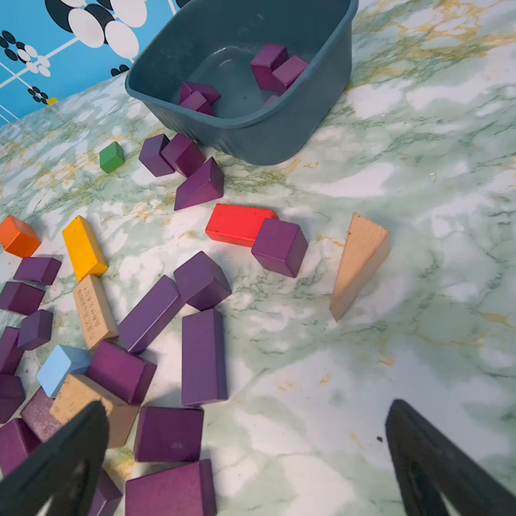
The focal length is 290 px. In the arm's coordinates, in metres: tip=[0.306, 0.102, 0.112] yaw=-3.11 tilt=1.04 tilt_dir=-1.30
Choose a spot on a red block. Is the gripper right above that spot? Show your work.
Red block: at (235, 222)
Spot straight below the gripper: (302, 426)
Gap right in the picture ≈ -0.040 m
Gap up in the picture ≈ 0.141 m
Picture right, in the arm's axes = (cos(yaw), sin(yaw)) = (cos(-3.11), sin(-3.11)) = (-1.000, -0.032)
Picture up, in the arm's axes = (-sin(yaw), cos(yaw)) = (0.032, -1.000)
Move = gap right * picture right + gap up * picture up = -0.040 * (-1.000, -0.032) + 0.141 * (0.032, -1.000) = (0.045, -0.140) m
Goal = tip + move = (0.306, 0.102) + (0.045, -0.140) = (0.351, -0.038) m
Distance to move = sqrt(0.045^2 + (-0.140)^2) = 0.147 m
Lined up (within 0.02 m)? 0.147 >= 0.02, so no
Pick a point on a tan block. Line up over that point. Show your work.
Tan block: at (98, 321)
Spot straight below the gripper: (302, 426)
Gap right in the picture ≈ -0.176 m
Gap up in the picture ≈ 0.077 m
Picture right, in the arm's axes = (cos(yaw), sin(yaw)) = (cos(-3.11), sin(-3.11)) = (-1.000, -0.032)
Picture up, in the arm's axes = (-sin(yaw), cos(yaw)) = (0.032, -1.000)
Move = gap right * picture right + gap up * picture up = -0.176 * (-1.000, -0.032) + 0.077 * (0.032, -1.000) = (0.178, -0.071) m
Goal = tip + move = (0.306, 0.102) + (0.178, -0.071) = (0.484, 0.031) m
Distance to move = sqrt(0.178^2 + (-0.071)^2) = 0.192 m
Lined up before moving (within 0.02 m)? 0.192 >= 0.02, so no
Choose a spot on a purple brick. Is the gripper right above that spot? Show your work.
Purple brick: at (161, 303)
Spot straight below the gripper: (302, 426)
Gap right in the picture ≈ -0.108 m
Gap up in the picture ≈ 0.083 m
Picture right, in the arm's axes = (cos(yaw), sin(yaw)) = (cos(-3.11), sin(-3.11)) = (-1.000, -0.032)
Picture up, in the arm's axes = (-sin(yaw), cos(yaw)) = (0.032, -1.000)
Move = gap right * picture right + gap up * picture up = -0.108 * (-1.000, -0.032) + 0.083 * (0.032, -1.000) = (0.111, -0.080) m
Goal = tip + move = (0.306, 0.102) + (0.111, -0.080) = (0.417, 0.022) m
Distance to move = sqrt(0.111^2 + (-0.080)^2) = 0.137 m
Lined up (within 0.02 m)? 0.137 >= 0.02, so no
